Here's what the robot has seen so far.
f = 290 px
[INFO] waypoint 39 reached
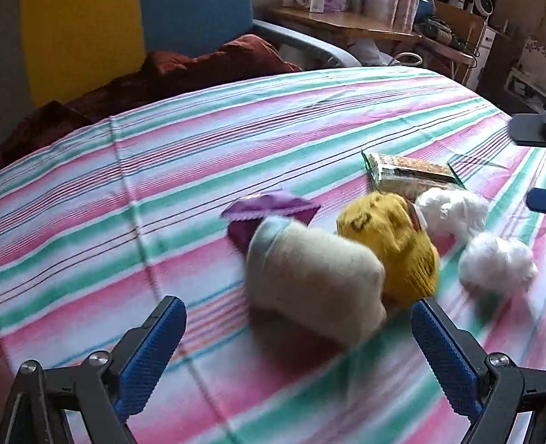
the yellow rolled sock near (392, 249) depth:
6.1 inches
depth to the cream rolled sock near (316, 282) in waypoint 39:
5.2 inches
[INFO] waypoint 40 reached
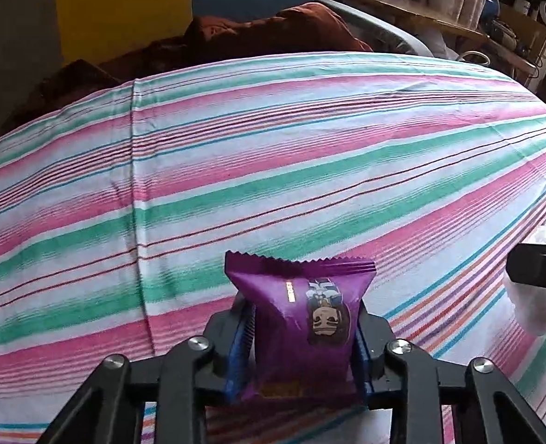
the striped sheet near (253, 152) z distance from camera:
7.2 inches
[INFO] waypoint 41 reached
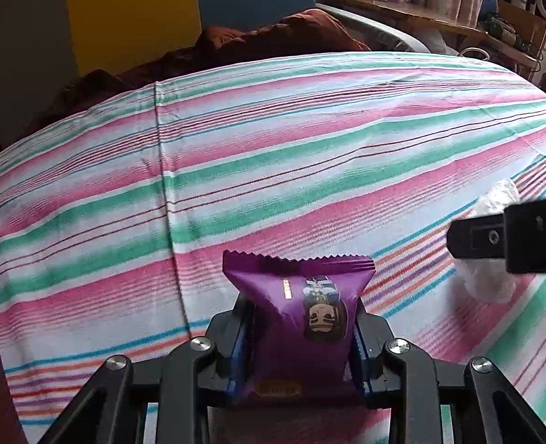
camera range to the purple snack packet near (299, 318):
3.2 inches
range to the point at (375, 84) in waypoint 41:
10.9 inches
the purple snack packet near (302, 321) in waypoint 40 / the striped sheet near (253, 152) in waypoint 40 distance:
5.0 inches
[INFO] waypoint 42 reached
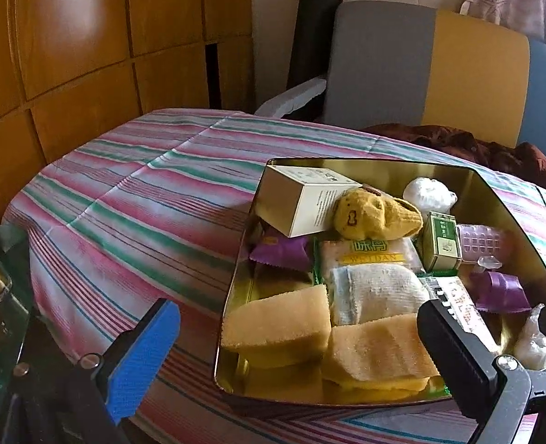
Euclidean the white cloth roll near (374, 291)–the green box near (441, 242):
4.2 inches
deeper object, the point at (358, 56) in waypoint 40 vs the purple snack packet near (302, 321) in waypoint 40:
the point at (358, 56) in waypoint 40
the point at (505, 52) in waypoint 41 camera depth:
37.4 inches
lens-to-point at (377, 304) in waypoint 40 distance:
4.8 inches
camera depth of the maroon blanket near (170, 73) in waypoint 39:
19.8 inches
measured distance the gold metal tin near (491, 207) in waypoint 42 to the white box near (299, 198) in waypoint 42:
9.2 inches
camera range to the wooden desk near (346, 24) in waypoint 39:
31.1 inches
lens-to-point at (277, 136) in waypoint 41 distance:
8.2 inches
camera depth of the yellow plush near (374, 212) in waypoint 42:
9.4 inches
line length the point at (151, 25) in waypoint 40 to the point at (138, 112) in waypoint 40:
23.0 inches
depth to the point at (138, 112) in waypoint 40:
8.4 inches
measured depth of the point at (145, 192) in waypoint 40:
6.3 inches
